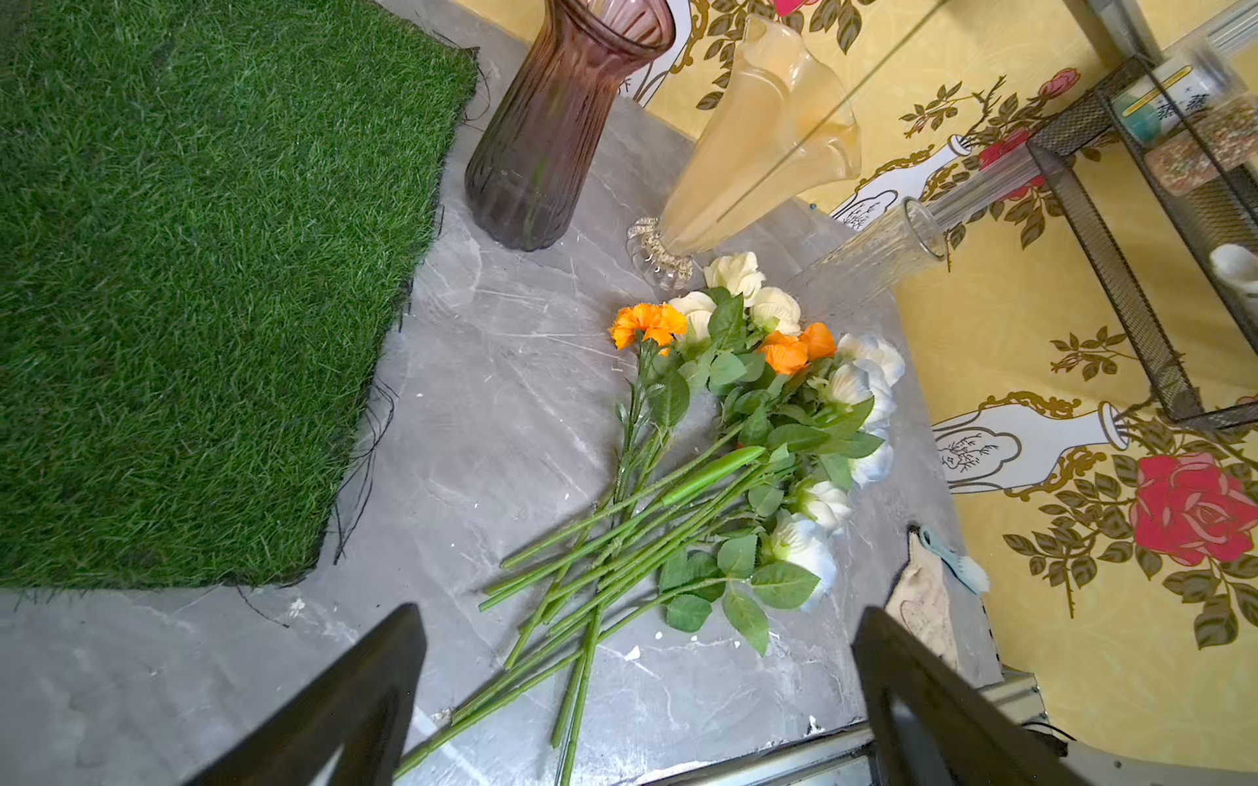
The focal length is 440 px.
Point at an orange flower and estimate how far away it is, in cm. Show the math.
Pixel: (648, 318)
Opposite edges: (611, 327), (687, 322)
Size in the image = √((687 − 611)² + (327 − 322)²) = 76 px
Physical size ≈ 7.6 cm
Distance = focal length × physical size ÷ size in the image = 440 × 7.6 ÷ 76 = 44.0 cm
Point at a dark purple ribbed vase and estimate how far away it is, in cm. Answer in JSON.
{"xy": [534, 151], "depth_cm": 34.2}
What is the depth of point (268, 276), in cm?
30.1
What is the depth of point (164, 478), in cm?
24.3
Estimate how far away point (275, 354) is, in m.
0.287
